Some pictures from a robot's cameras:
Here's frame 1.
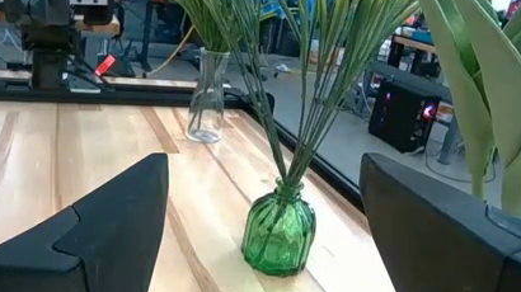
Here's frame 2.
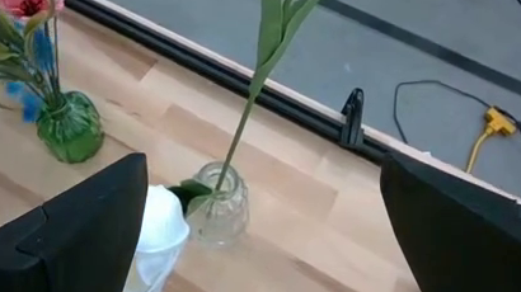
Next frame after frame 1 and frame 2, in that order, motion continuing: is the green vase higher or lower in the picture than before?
higher

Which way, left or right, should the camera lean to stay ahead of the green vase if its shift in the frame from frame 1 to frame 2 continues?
left

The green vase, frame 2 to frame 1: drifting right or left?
right

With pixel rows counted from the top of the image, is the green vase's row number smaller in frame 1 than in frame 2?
no

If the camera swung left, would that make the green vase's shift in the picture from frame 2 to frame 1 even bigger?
yes

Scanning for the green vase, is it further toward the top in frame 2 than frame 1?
yes

